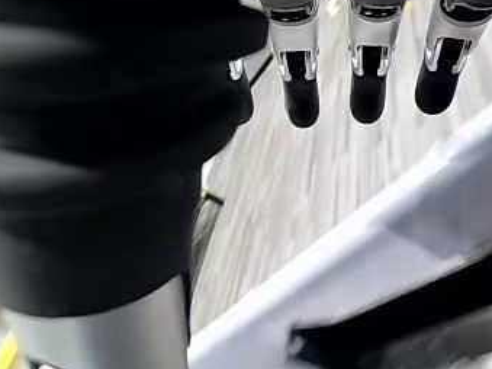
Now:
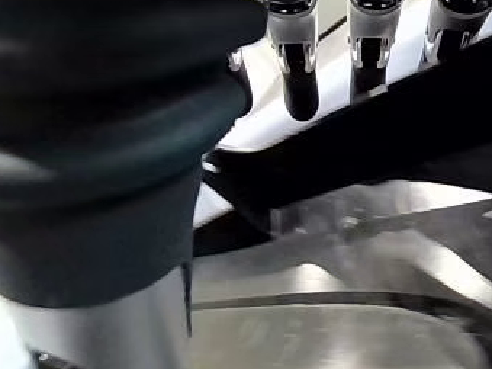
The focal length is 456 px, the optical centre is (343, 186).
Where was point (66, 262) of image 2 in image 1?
on the gripper
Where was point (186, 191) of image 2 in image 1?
on the gripper
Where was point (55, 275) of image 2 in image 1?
on the gripper
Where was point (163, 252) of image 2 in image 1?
on the gripper
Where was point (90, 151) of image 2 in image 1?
on the gripper
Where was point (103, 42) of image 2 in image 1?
on the gripper
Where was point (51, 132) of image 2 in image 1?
on the gripper
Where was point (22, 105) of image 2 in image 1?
on the gripper
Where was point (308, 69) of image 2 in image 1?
on the gripper
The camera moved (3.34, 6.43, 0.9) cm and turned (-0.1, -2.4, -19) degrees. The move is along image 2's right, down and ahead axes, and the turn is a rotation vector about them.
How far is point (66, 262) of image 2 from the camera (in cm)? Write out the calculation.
Same point in image 1: it moves with the camera, so can't triangulate
Depth by eye ≈ 6.2 cm
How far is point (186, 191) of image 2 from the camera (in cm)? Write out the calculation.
Same point in image 1: it moves with the camera, so can't triangulate
Depth by eye ≈ 6.7 cm
